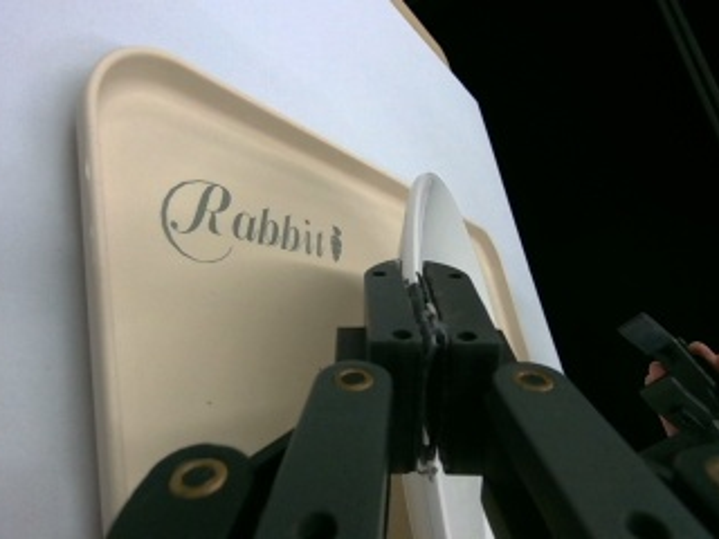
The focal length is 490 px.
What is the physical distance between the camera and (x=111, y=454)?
11.6 centimetres

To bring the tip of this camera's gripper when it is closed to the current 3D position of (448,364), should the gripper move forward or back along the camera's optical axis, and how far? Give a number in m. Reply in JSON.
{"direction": "back", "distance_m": 0.030}

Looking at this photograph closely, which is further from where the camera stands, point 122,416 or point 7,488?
point 122,416

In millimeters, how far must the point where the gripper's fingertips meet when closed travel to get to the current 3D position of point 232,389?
79

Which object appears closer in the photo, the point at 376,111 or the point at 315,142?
the point at 315,142

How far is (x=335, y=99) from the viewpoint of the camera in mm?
296

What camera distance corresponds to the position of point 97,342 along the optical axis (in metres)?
0.121

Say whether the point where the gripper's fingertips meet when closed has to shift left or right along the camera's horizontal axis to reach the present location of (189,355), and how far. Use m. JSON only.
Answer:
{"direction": "left", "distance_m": 0.065}

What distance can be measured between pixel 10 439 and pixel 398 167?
0.285 meters

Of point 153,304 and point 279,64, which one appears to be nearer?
point 153,304

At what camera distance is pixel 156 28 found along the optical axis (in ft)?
0.601

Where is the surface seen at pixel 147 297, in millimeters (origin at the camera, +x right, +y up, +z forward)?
(-62, -8, 144)

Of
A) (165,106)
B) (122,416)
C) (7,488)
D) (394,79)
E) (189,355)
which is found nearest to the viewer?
(7,488)

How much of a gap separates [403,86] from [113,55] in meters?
0.307

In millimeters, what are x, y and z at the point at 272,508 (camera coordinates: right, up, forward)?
(-9, -24, 48)

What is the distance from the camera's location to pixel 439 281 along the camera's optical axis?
120 millimetres

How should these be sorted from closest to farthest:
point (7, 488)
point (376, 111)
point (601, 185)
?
point (7, 488) < point (376, 111) < point (601, 185)

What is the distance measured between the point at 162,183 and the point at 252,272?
0.045m

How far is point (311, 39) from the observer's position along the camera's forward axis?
0.291m

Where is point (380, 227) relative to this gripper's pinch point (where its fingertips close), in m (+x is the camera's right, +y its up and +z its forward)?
(0.000, 0.032, 0.178)

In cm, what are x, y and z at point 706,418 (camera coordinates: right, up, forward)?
(23.2, -10.0, 31.7)

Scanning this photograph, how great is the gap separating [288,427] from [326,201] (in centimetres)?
11.5

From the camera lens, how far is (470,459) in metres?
0.084

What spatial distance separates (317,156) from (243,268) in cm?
8.7

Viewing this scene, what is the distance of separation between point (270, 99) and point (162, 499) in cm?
21.2

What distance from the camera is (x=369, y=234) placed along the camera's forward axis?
275 mm

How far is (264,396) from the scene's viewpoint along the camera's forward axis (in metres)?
0.172
